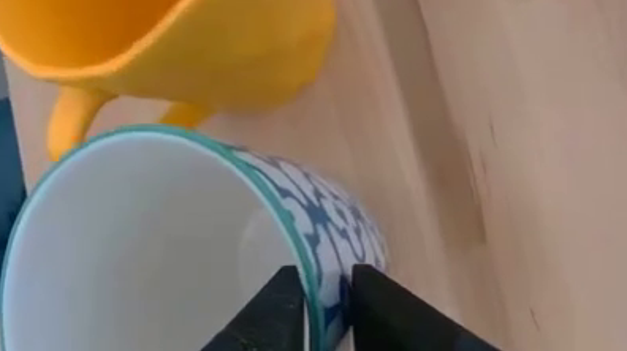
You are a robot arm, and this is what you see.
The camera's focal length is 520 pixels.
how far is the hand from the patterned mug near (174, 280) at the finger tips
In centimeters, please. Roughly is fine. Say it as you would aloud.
seven centimetres
